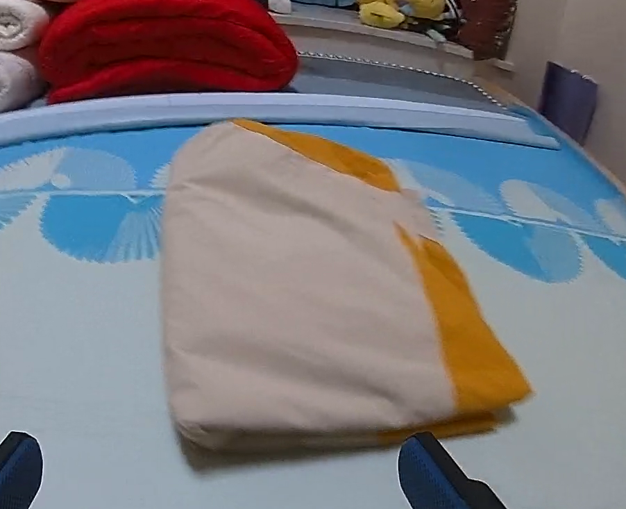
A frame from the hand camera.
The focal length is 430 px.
Is the spot at [500, 14] nearer the camera than the red blanket at [164, 41], or is it the reverse?
red blanket at [164, 41]
What depth does the camera see the spot at [577, 292] at in metres? Number only.
0.526
What is the distance between the camera and the spot at [341, 32] in metres? Number only.
1.279
